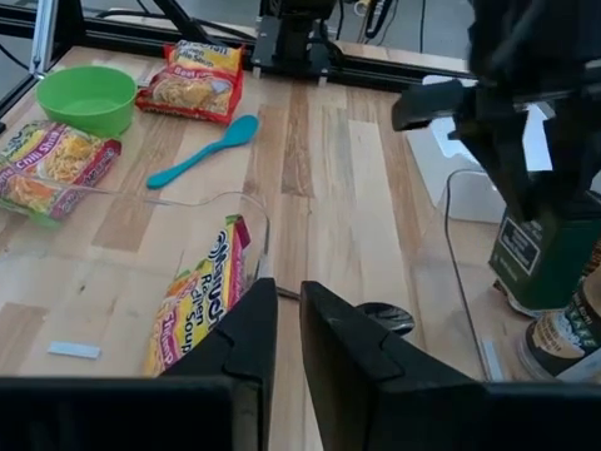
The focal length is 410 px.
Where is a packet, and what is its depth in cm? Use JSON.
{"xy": [203, 295], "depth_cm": 26.2}
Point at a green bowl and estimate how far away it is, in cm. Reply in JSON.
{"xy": [85, 94], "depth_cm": 53.5}
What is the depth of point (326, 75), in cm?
64.6
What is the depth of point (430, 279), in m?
0.40
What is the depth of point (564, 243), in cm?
25.7
